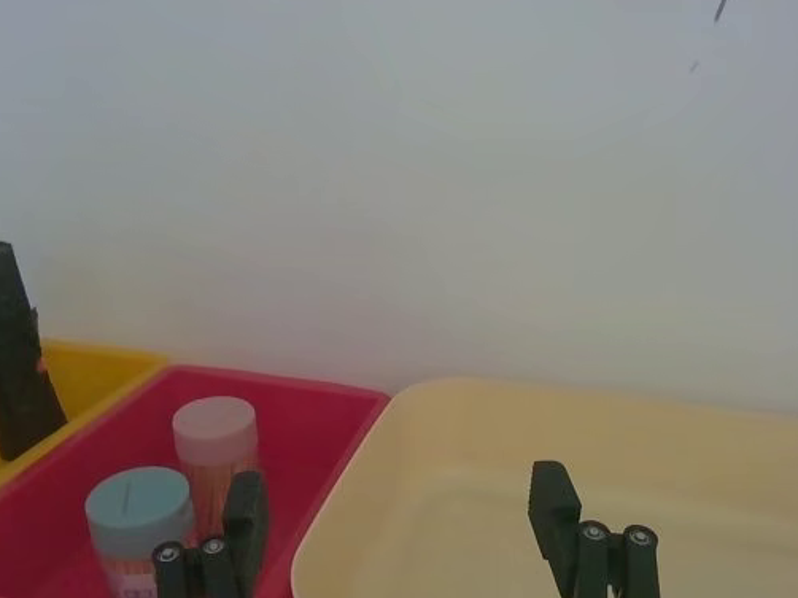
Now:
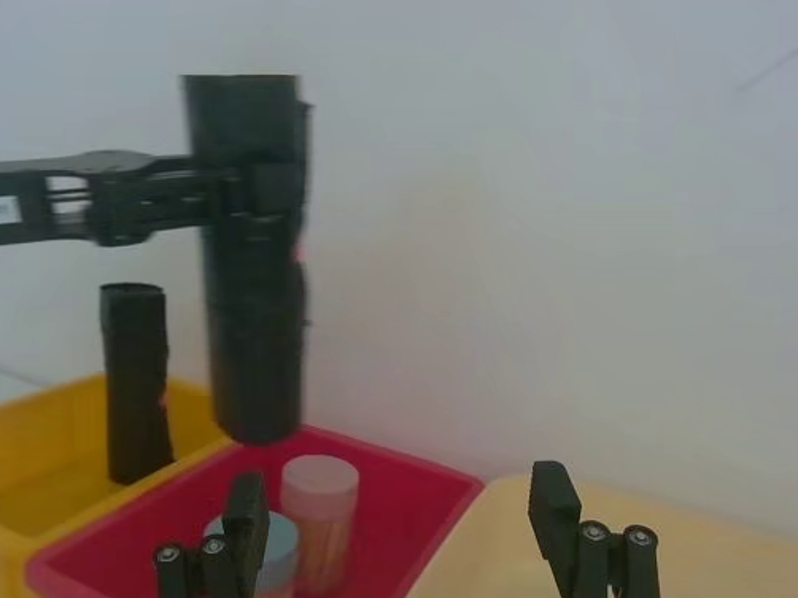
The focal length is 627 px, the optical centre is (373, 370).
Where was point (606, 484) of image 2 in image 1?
[512, 375]
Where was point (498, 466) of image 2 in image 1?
[399, 373]
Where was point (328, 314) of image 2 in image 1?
[203, 245]
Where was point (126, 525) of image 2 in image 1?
[5, 509]
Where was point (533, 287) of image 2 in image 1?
[408, 183]
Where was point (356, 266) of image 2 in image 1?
[222, 188]
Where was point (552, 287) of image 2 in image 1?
[428, 180]
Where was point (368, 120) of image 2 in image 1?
[200, 18]
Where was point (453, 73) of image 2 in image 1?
out of view
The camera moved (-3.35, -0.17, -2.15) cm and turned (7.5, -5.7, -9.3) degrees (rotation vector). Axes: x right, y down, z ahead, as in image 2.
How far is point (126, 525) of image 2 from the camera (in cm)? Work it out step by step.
Match in image 1: (5, 509)
Lens distortion: small
Without the rotation = (5, 509) rotated by (-7.5, 5.7, 9.3) degrees = (51, 532)
Shift in x = 51 − 126 = -75 px
Pixels from centre = 51 − 373 = -322 px
Depth = (focal length × move right − pixels from centre × move ahead) ÷ shift = (627 × (-3.35) − (-322) × (-2.15)) ÷ (-75) = (-2100.45 − 692.3) ÷ (-75) = -2792.75 ÷ (-75) = 37.2 cm
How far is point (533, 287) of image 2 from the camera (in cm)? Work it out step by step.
Match in image 1: (408, 183)
Lens distortion: small
Without the rotation = (408, 183) rotated by (-7.5, 5.7, 9.3) degrees = (492, 280)
Shift in x = 492 − 533 = -41 px
Pixels from centre = 492 − 373 = 119 px
Depth = (focal length × move right − pixels from centre × move ahead) ÷ shift = (627 × (-3.35) − 119 × (-2.15)) ÷ (-41) = (-2100.45 − (-255.85)) ÷ (-41) = -1844.6 ÷ (-41) = 45.0 cm
